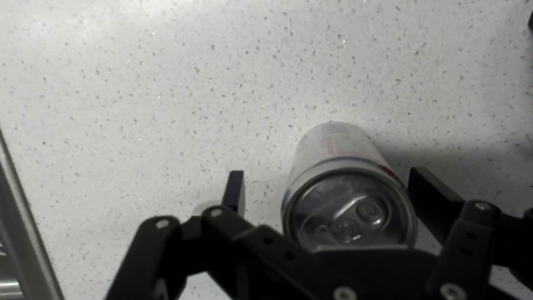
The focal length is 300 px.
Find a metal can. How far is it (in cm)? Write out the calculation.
Position in the image: (347, 208)
Edges: (287, 188), (401, 182)
Size in pixels = sqrt((401 - 287)^2 + (188 - 182)^2) = 114 px
Actual size: about 5.0 cm
Distance = focal length * actual size / size in pixels = 300 * 5.0 / 114 = 13.2 cm
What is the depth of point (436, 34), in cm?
19.5
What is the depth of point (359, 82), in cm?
20.9
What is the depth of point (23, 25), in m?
0.235
